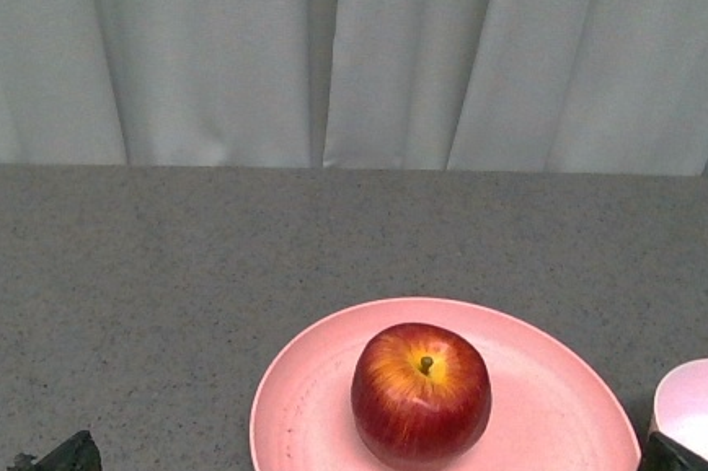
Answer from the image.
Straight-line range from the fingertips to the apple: 24.6 cm.
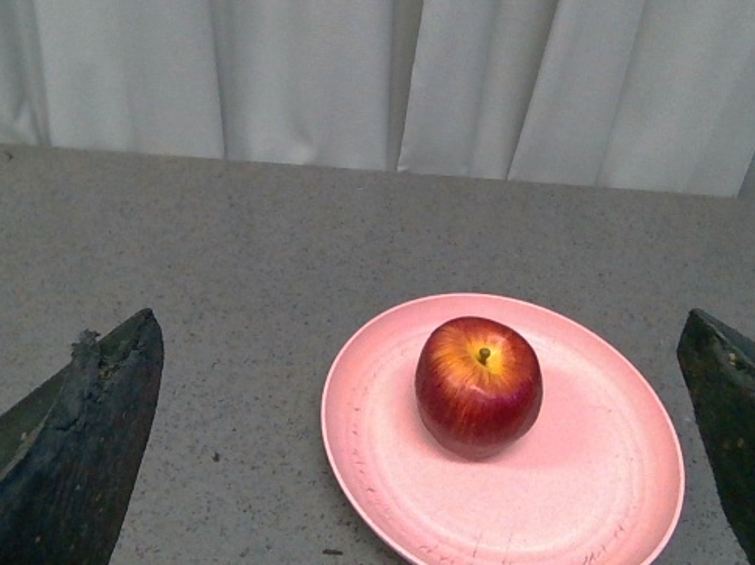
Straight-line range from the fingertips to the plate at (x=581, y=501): 33.5 cm.
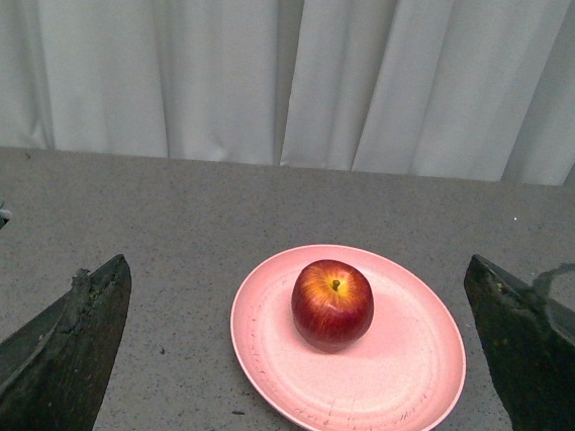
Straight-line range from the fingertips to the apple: 28.0 cm.
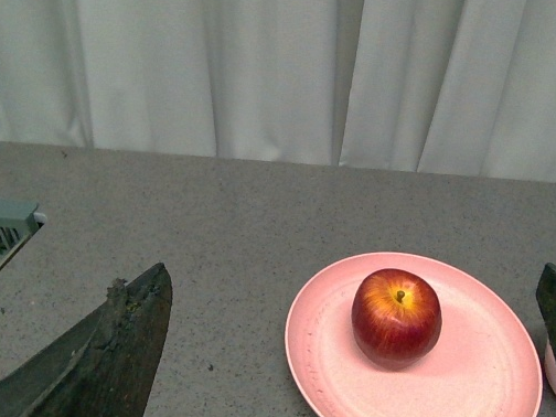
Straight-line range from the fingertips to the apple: 27.9 cm.
